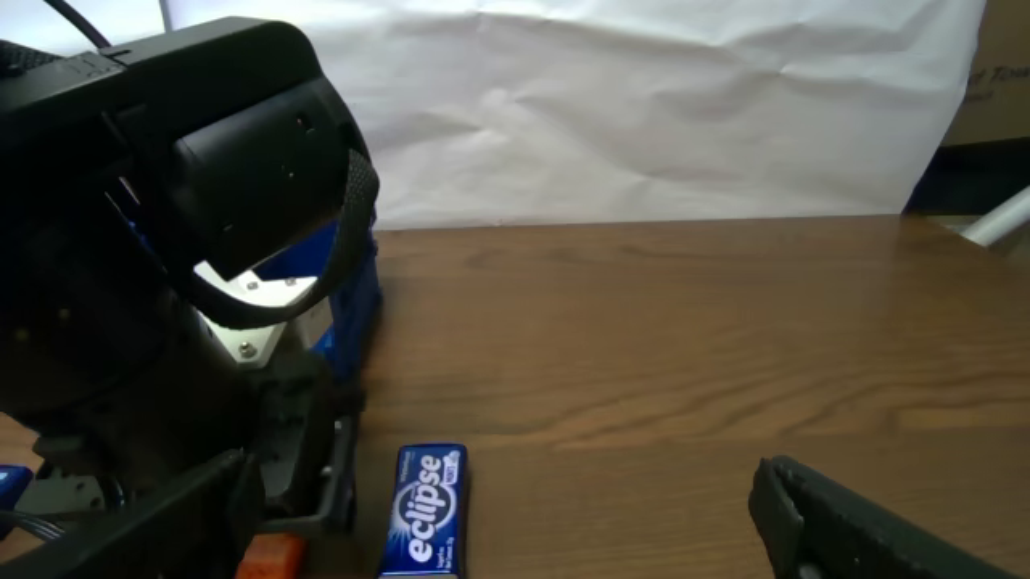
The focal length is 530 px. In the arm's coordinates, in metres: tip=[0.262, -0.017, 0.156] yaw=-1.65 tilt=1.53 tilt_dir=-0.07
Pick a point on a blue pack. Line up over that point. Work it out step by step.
Blue pack: at (428, 507)
Spot straight below the gripper: below the picture
Gap right in the picture ~ -0.048 m
Gap up in the picture ~ 0.102 m
Picture right, in the arm's axes = (cos(yaw), sin(yaw)) = (cos(-1.65), sin(-1.65)) = (-0.079, -0.997)
Picture up, in the arm's axes = (-sin(yaw), cos(yaw)) = (0.997, -0.079)
Move = gap right * picture right + gap up * picture up = -0.048 * (-0.079, -0.997) + 0.102 * (0.997, -0.079) = (0.105, 0.040) m
Target = tip + move = (0.262, -0.017) + (0.105, 0.040) = (0.367, 0.023) m
Distance to move = sqrt(0.105**2 + 0.040**2) = 0.112 m
Lined up already (within 0.02 m)? 0.112 >= 0.02, so no
